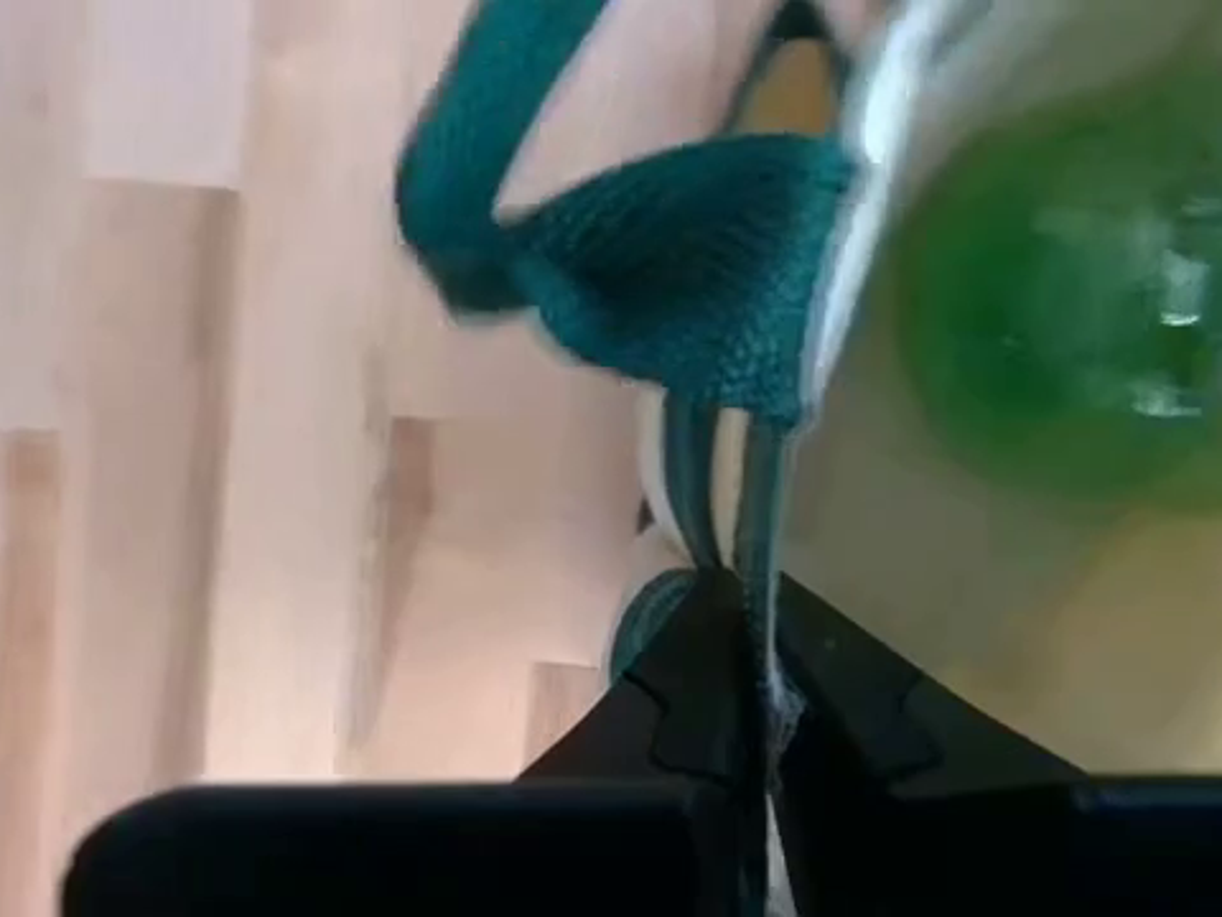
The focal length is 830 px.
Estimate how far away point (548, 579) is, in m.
0.23
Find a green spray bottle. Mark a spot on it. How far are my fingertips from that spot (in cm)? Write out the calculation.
Where the fingertips would meet: at (754, 601), depth ≈ 10.9 cm
Green spray bottle: at (1146, 281), depth ≈ 22.2 cm
Forward = object depth - fingertip depth = 22.2 - 10.9 = 11.3 cm
Right of the fingertips ≈ 11.7 cm
Down from the fingertips ≈ -6.7 cm
Distance = √(forward² + right² + down²) = √(11.3² + 11.7² + (-6.7)²) = 17.6 cm
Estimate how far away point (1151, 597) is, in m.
0.24
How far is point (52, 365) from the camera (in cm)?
22.4
